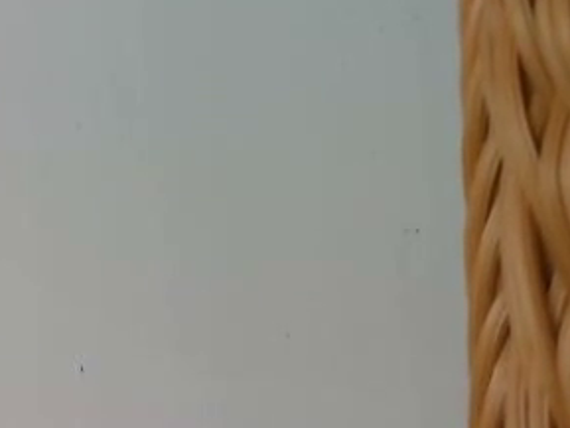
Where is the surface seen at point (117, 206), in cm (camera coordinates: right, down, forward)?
(-3.6, -0.2, 26.0)

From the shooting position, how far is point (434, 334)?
0.926ft

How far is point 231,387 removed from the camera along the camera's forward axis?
261 mm

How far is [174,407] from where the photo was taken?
25.5 centimetres

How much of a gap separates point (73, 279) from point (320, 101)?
0.07m

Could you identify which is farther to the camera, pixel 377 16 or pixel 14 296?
pixel 377 16

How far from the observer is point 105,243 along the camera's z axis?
25.7 cm

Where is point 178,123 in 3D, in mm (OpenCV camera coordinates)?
(-24, -20, 270)

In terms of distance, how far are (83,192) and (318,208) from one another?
0.06 meters

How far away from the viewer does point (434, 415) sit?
278mm

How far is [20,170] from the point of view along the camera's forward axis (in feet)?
0.83

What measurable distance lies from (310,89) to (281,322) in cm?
5.6

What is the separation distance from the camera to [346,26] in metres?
0.29

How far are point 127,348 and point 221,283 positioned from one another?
0.084ft

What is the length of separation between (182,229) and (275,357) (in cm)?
3.5

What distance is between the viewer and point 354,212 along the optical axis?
281mm

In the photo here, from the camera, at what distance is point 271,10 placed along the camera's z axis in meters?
0.28

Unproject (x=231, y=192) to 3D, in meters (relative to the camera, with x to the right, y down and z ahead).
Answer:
(-0.012, -0.005, 0.271)

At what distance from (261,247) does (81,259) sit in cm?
4.1
